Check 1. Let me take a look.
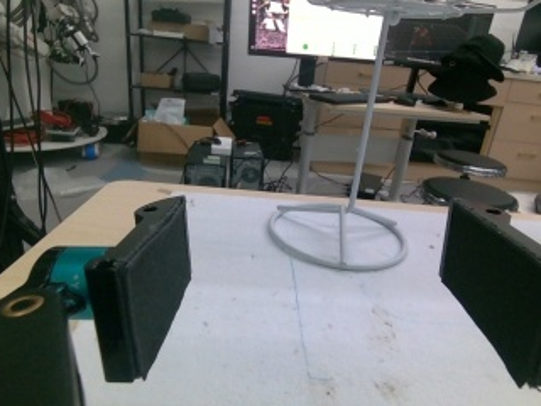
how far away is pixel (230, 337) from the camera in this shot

I'd estimate 23 cm.

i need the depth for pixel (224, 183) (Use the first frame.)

Roughly 161 cm from the viewpoint.

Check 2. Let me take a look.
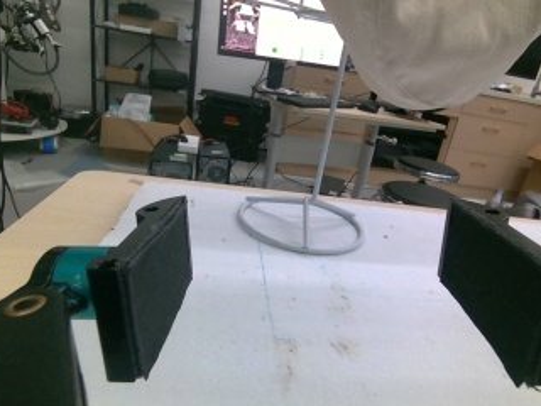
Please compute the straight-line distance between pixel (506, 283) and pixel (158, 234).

I'd say 8 cm.

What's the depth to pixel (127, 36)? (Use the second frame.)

It's roughly 297 cm from the lens.

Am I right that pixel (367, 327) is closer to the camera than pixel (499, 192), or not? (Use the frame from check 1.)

yes

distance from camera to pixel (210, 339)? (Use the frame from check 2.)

Close to 23 cm.

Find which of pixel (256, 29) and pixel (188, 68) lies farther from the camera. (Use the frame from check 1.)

My answer is pixel (188, 68).

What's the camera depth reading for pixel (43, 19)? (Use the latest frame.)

245 cm, roughly.

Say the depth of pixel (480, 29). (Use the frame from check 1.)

Estimated at 192 cm.

